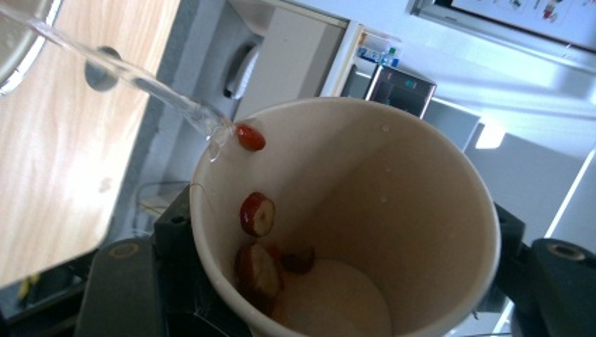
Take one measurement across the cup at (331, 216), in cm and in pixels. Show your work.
True span ≈ 7.0 cm
Edge pixels: (191, 215), (495, 218)
Apparent span = √((495 − 191)² + (218 − 215)²) = 304 px
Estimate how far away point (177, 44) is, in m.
1.344
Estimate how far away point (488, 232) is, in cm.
6.9
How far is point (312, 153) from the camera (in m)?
0.119
